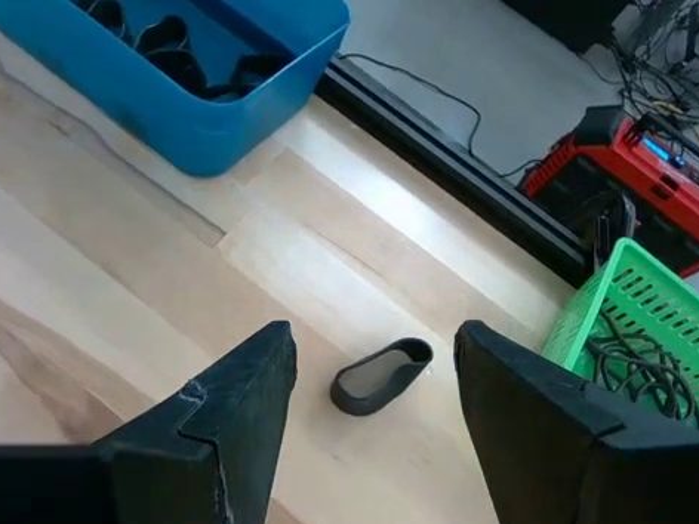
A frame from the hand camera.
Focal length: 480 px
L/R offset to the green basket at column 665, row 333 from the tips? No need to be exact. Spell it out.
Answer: right by seven inches
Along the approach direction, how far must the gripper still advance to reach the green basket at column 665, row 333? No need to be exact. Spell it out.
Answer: six inches
